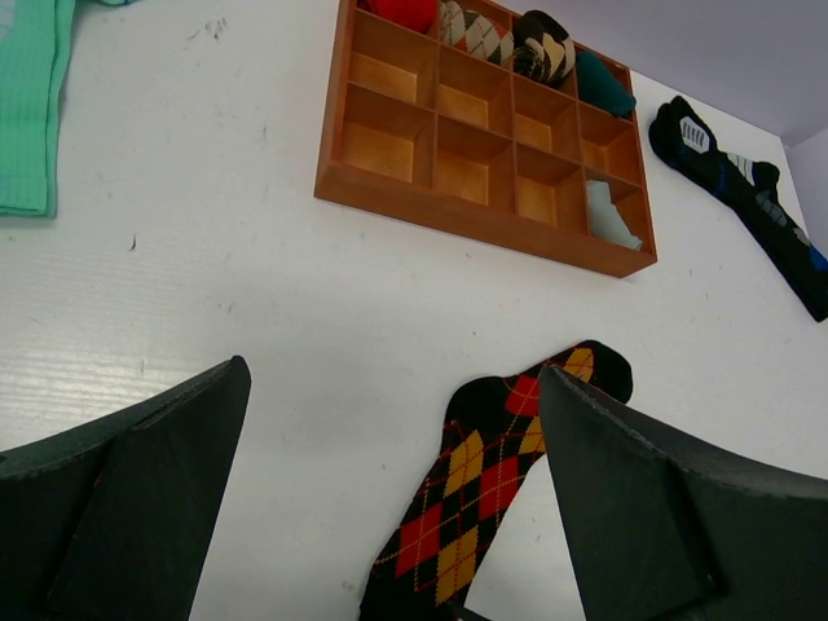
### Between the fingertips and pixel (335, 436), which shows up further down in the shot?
Pixel (335, 436)

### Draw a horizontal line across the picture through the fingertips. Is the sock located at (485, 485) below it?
Yes

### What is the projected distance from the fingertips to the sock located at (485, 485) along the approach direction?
Around 7.0 centimetres

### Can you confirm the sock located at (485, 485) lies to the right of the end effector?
Yes

